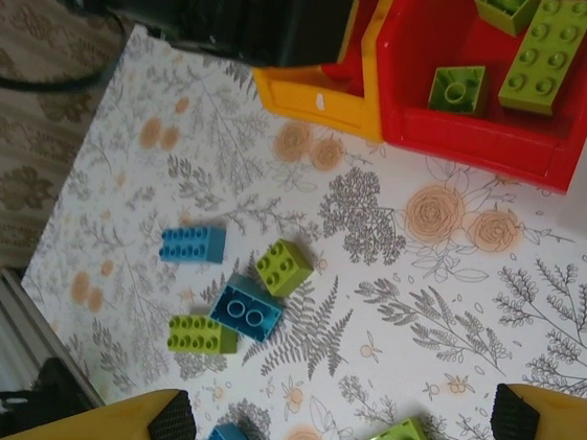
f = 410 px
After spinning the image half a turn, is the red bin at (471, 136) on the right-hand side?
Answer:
no
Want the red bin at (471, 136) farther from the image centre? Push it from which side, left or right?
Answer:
left
